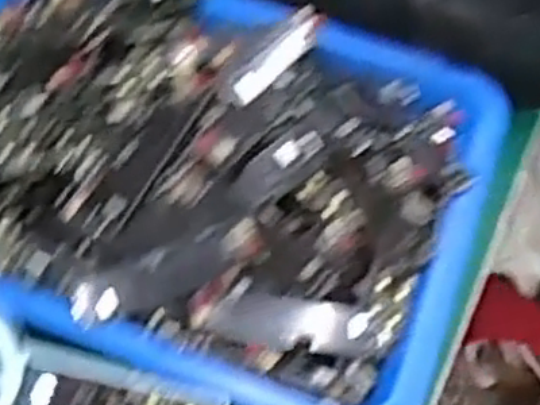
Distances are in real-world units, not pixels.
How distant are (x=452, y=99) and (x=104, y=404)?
0.29m

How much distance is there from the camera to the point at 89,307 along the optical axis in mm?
430

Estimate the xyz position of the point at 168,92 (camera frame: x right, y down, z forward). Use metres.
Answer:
(-0.051, -0.055, 0.458)

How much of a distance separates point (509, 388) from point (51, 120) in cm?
101.1

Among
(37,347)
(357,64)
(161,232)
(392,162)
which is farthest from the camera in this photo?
(357,64)

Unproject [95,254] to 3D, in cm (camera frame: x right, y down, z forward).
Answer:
(-8.6, 2.5, 44.3)

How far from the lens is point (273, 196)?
46.2 centimetres

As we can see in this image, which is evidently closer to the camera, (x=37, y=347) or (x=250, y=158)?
(x=37, y=347)

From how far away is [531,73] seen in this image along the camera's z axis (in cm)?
60.1

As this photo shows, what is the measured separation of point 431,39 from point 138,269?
267mm

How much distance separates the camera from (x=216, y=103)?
0.47 metres

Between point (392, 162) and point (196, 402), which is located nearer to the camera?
point (196, 402)

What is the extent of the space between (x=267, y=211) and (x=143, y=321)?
83 mm

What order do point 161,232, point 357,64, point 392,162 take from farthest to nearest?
1. point 357,64
2. point 392,162
3. point 161,232

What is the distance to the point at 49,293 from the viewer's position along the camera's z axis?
1.405 ft

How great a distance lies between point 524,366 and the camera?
1.30m

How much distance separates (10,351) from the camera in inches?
14.96

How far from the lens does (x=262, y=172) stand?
46.7 cm

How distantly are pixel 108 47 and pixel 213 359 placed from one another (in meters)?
0.18

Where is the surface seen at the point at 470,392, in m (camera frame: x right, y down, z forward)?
(0.273, 0.263, 1.295)

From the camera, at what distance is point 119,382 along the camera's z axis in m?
0.41

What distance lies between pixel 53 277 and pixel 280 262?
113 mm

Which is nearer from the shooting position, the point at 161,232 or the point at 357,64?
the point at 161,232
